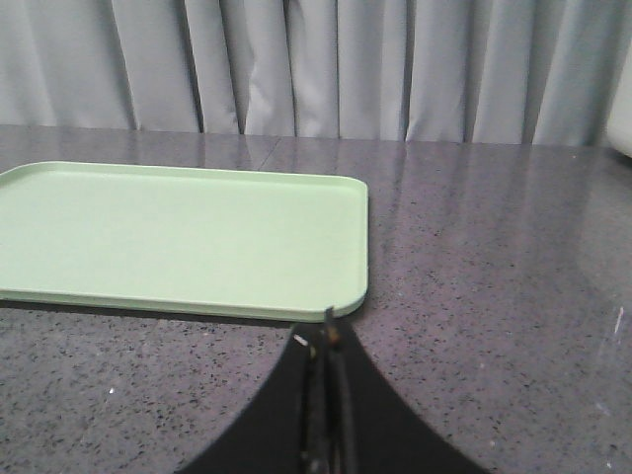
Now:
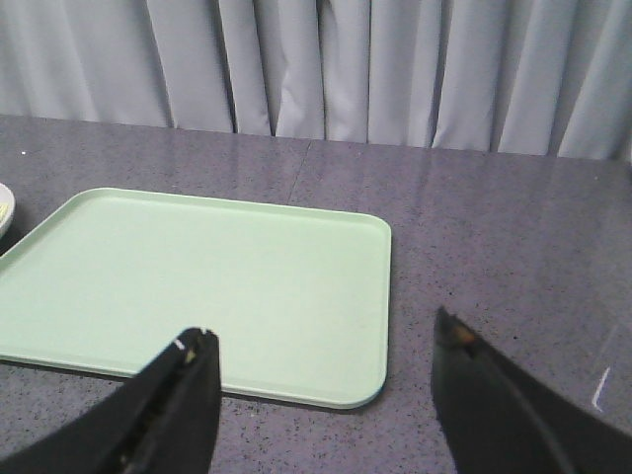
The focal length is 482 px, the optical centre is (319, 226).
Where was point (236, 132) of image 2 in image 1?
[203, 132]
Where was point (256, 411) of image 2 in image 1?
[211, 330]
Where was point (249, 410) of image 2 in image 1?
[202, 330]
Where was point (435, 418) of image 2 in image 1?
[429, 330]
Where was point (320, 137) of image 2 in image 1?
[290, 134]
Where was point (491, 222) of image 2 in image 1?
[472, 187]
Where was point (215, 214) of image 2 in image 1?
[175, 182]
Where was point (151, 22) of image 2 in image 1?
[116, 18]
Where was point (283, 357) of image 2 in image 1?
[246, 284]
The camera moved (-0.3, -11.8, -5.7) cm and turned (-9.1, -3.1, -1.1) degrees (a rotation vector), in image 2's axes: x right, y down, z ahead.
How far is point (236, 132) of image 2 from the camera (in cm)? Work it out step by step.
In image 1: (203, 132)
Lens distortion: small
Corrected for the turn = (203, 132) rotated by (9.1, 3.1, 1.1) degrees = (228, 49)
Shift in y = 49 − 132 = -83 px
Pixels from centre = 49 − 226 = -177 px
Depth = (focal length × move down − pixels from centre × move ahead) / shift = (482 × (-11.8) − (-177) × (-5.7)) / (-83) = (-5687.6 − 1008.9) / (-83) = -6696.5 / (-83) = 80.7 cm
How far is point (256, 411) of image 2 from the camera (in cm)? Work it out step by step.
In image 1: (211, 330)
Lens distortion: small
Corrected for the turn = (211, 330) rotated by (9.1, 3.1, 1.1) degrees = (239, 249)
Shift in y = 249 − 411 = -162 px
Pixels from centre = 249 − 226 = 23 px
Depth = (focal length × move down − pixels from centre × move ahead) / shift = (482 × (-11.8) − 23 × (-5.7)) / (-162) = (-5687.6 − (-131.1)) / (-162) = -5556.5 / (-162) = 34.3 cm
